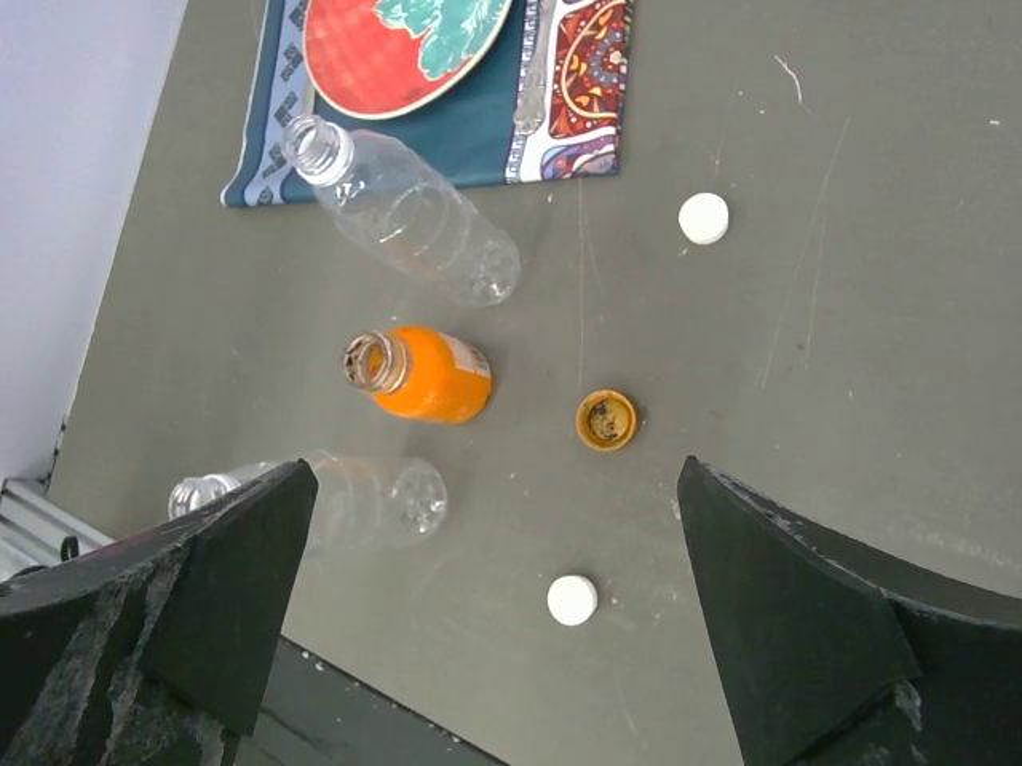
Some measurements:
So between the white cap at (705, 216) and the squat orange bottle, which one is the smaller item in reality?
the white cap
To drag the white cap at (705, 216) across to the squat orange bottle, does it go up or down in the image?
down
From the camera's view, compared with the red-and-teal plate at (380, 56), is the white cap at (705, 216) right or left?
right
